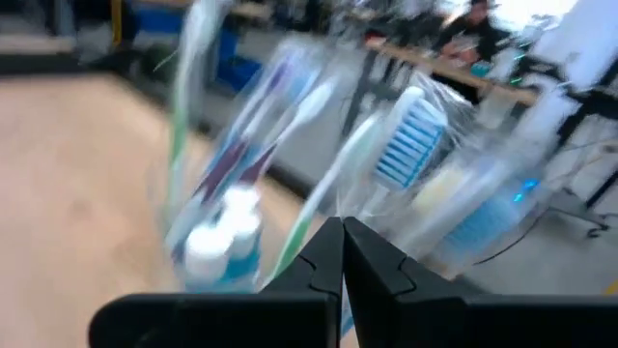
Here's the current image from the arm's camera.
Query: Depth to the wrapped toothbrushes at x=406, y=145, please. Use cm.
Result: 14.0 centimetres or so.
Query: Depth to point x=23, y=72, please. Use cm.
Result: 45.1 centimetres or so.
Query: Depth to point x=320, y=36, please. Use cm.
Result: 540.0 centimetres or so.
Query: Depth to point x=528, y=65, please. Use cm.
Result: 214.9 centimetres or so.
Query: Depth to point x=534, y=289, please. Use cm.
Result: 169.3 centimetres or so.
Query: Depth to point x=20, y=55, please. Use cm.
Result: 48.0 centimetres or so.
